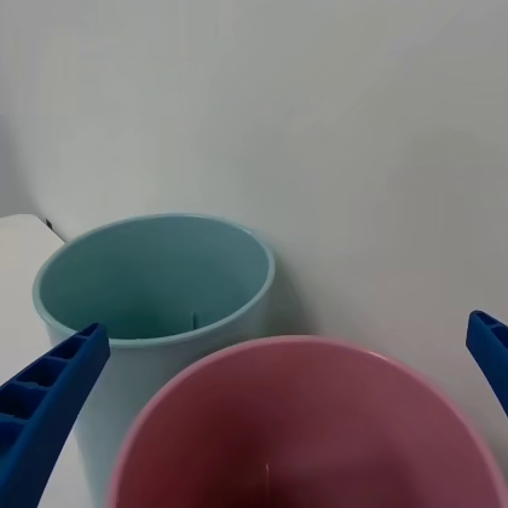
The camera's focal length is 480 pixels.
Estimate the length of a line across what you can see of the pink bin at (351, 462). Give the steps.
Actual span ≈ 16.4 cm
Edges: (119, 458), (492, 458)
Span in pixels = 492 − 119 = 373 px
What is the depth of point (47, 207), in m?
0.792
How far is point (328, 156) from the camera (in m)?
0.318
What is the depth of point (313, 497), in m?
0.296
